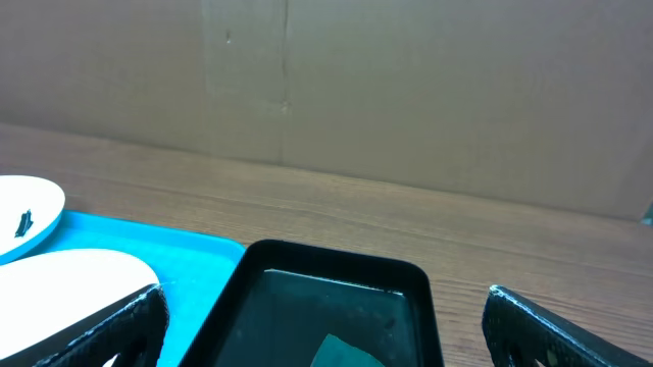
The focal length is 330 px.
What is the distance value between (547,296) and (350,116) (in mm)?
389

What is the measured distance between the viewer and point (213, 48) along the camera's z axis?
22.74 inches

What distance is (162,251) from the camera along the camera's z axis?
388mm

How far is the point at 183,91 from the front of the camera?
0.623 metres

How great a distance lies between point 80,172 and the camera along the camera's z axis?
549 mm

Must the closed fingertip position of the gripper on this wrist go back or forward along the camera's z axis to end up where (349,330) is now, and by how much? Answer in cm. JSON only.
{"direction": "forward", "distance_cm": 21.4}

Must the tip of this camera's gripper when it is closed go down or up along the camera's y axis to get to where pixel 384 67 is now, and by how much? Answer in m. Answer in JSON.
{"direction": "up", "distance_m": 0.224}

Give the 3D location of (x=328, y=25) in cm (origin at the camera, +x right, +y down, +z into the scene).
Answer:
(0.7, -25.3, 53.3)

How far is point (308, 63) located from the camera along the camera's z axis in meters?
0.563

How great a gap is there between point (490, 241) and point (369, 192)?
206 millimetres

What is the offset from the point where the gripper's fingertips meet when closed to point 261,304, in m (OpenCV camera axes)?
(-0.061, 0.087, 0.234)

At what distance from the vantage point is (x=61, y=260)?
1.082 feet

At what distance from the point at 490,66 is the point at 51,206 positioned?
64.2 cm

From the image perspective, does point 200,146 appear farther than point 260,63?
Yes

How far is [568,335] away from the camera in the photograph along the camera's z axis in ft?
0.212

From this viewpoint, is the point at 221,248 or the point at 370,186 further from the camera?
the point at 370,186

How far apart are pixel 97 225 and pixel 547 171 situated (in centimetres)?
69.9

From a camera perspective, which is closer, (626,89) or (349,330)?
(349,330)

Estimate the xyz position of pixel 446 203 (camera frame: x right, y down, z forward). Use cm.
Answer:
(21.5, 3.7, 57.9)

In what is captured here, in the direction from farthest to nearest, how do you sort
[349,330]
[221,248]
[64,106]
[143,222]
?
1. [64,106]
2. [143,222]
3. [221,248]
4. [349,330]

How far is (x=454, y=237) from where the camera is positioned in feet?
1.577

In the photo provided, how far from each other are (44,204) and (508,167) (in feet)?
2.290

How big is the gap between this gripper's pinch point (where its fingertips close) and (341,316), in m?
0.250

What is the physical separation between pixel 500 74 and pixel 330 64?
274mm

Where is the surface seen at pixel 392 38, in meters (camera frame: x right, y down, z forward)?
(0.110, -0.230, 0.526)

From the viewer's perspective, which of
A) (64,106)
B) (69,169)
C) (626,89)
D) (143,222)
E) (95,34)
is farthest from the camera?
(64,106)

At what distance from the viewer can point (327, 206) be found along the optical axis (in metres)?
0.528
